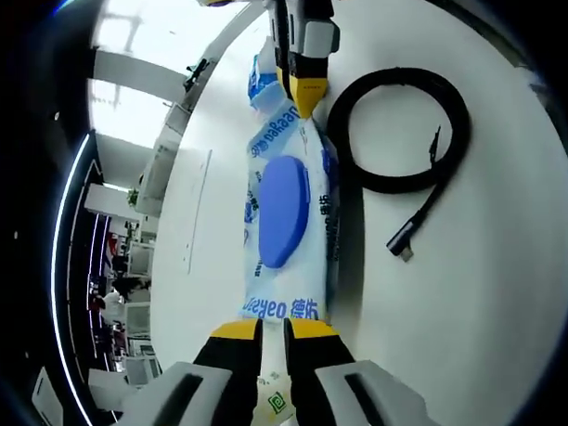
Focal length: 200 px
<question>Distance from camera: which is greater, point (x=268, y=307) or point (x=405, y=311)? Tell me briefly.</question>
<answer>Point (x=268, y=307), it's more distant.</answer>
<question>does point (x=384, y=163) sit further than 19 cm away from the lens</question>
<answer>No.</answer>
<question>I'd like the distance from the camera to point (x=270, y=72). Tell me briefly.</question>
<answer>Maybe 20.3 cm.</answer>
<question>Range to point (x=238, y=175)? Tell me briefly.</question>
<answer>It's about 29.6 cm away.</answer>
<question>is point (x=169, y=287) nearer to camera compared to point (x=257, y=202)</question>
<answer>No.</answer>
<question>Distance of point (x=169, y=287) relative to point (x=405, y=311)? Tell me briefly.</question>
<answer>About 58.4 cm apart.</answer>
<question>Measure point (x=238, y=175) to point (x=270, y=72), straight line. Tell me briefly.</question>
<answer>16.2 cm or so.</answer>
